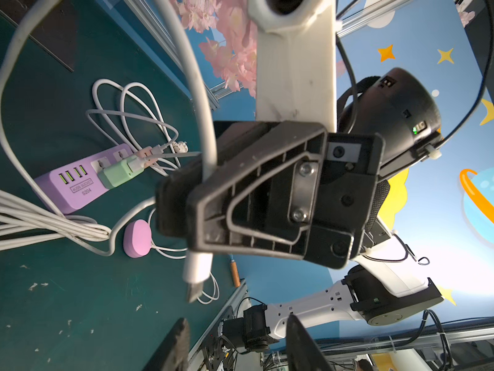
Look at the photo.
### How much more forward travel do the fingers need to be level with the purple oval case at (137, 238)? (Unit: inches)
8.2 in

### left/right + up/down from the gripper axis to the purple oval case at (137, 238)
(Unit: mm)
160 mm to the left; 110 mm down

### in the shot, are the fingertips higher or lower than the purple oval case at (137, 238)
lower

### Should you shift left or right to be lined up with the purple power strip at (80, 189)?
left

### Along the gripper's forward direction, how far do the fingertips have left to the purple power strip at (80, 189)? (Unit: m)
0.172 m

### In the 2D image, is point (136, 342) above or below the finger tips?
below

